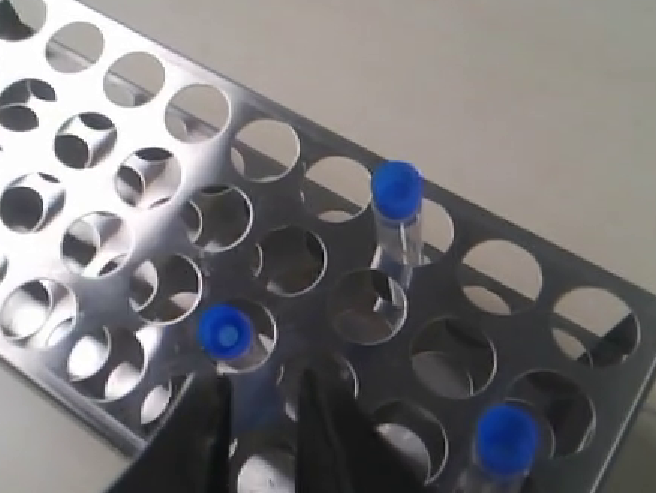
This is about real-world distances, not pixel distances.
<question>Judging from the image, how far is the spot at (369, 348) from the spot at (589, 132)?</question>
<answer>Approximately 17.9 centimetres.</answer>
<question>depth of the spot at (369, 348)</question>
<answer>Approximately 20.2 centimetres.</answer>
<question>Tell me the distance from the viewpoint to the spot at (589, 132).</question>
<answer>Approximately 32.8 centimetres.</answer>
<question>Kindly provide the distance between the spot at (644, 427) and the spot at (310, 27).</question>
<answer>Approximately 22.2 centimetres.</answer>
<question>Check which of the spot at (59, 9) and the spot at (117, 387) is farther from the camera.</question>
<answer>The spot at (59, 9).</answer>
<question>How far is the spot at (310, 27) from where the picture was taken?</question>
<answer>Approximately 35.4 centimetres.</answer>
<question>I'd like to know the distance between the spot at (23, 447) and the spot at (117, 387).</question>
<answer>Approximately 9.8 centimetres.</answer>
<question>Camera-to-spot at (23, 447) range?</question>
<answer>Approximately 27.5 centimetres.</answer>
